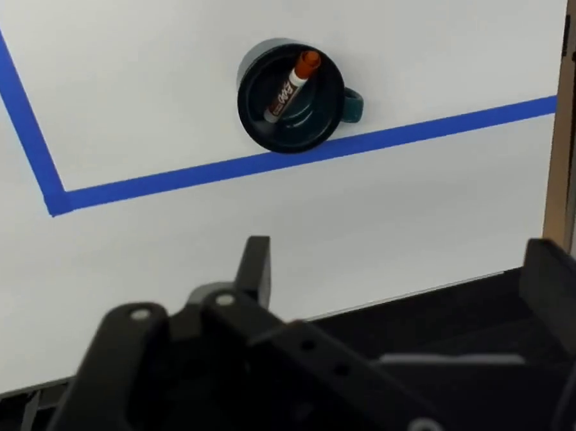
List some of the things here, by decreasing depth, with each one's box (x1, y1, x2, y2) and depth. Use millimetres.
dark green mug: [238, 38, 364, 153]; 466 mm
orange dry-erase marker: [264, 51, 321, 123]; 414 mm

